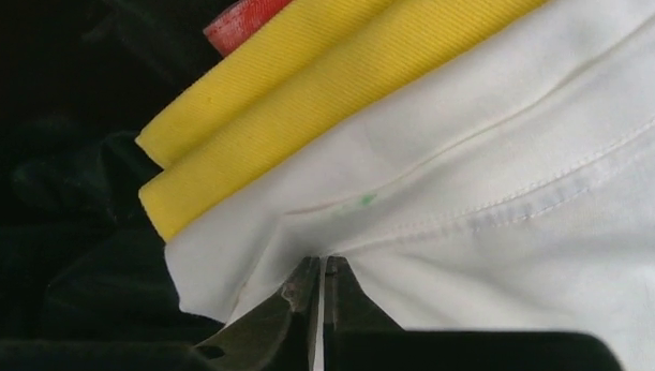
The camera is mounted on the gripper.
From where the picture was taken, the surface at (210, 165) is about 146 millimetres away.
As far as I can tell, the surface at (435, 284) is 151 millimetres from the camera.
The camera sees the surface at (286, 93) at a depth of 141 millimetres.
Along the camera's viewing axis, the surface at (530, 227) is 134 millimetres out.
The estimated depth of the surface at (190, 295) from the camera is 146 millimetres.
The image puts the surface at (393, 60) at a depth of 131 millimetres.
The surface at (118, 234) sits 237 millimetres from the camera.
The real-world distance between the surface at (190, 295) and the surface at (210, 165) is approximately 41 millimetres.
